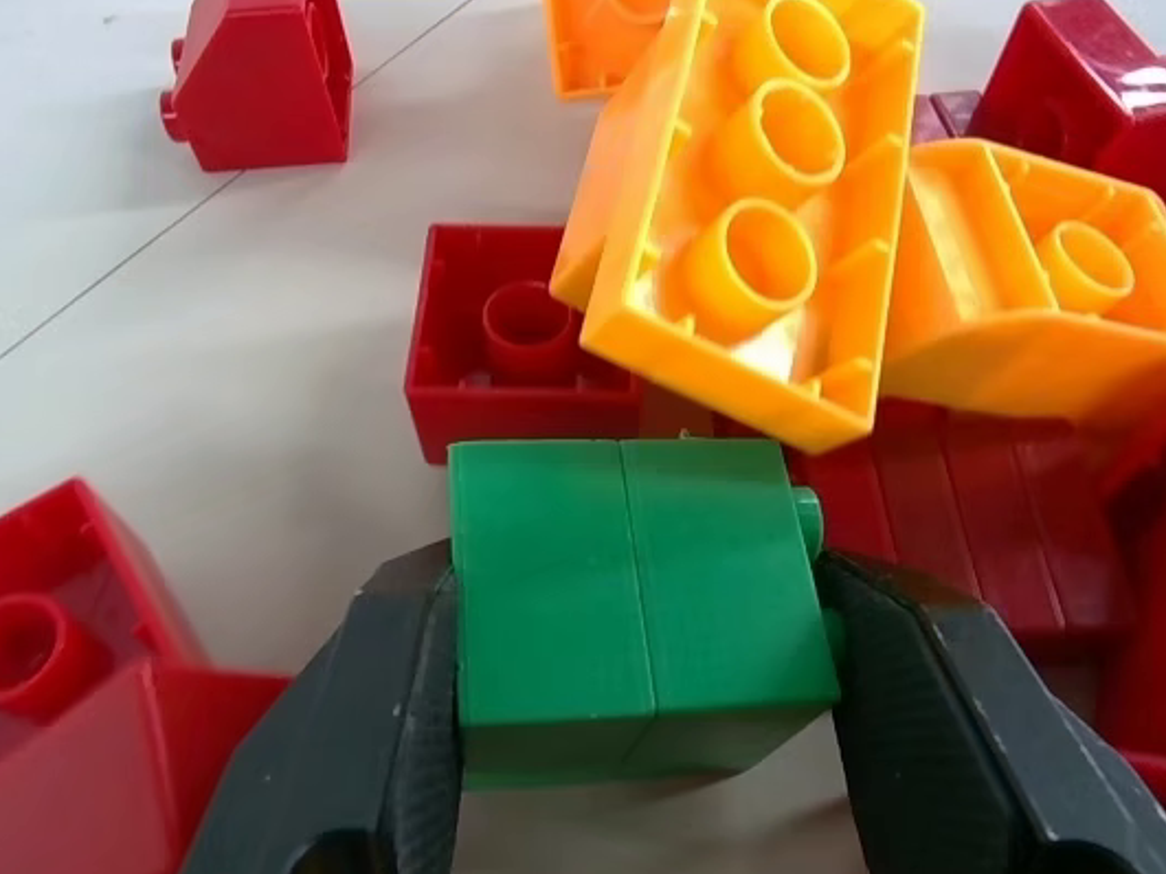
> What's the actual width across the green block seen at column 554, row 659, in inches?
Close to 0.7 inches.
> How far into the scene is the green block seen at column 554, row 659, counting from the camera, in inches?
The depth is 3.4 inches.
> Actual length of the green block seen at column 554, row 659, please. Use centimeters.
4.0 centimeters or so.
